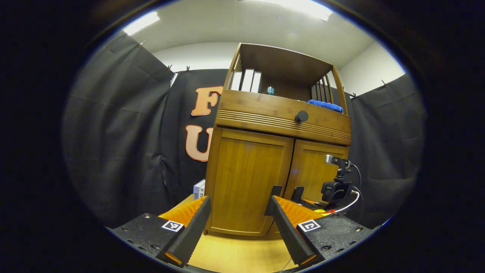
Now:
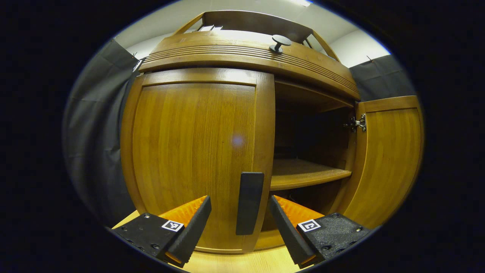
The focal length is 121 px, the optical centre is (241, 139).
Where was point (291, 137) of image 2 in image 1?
hidden
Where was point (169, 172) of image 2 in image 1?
[237, 184]
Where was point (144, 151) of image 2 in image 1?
[223, 173]
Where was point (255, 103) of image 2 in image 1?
[282, 156]
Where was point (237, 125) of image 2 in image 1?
[273, 165]
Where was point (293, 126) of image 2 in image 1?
hidden
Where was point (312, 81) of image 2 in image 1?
[315, 140]
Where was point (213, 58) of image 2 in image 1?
[264, 129]
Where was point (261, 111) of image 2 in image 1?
[285, 159]
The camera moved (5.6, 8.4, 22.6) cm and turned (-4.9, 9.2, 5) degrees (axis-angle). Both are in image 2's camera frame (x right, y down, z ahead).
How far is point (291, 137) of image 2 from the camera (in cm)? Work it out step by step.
Match in image 1: hidden, so can't triangulate
Depth by eye ≈ 55.4 cm
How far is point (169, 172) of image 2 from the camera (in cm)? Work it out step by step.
Match in image 1: (237, 184)
Lens distortion: too large to triangulate
Depth by eye ≈ 16.8 cm
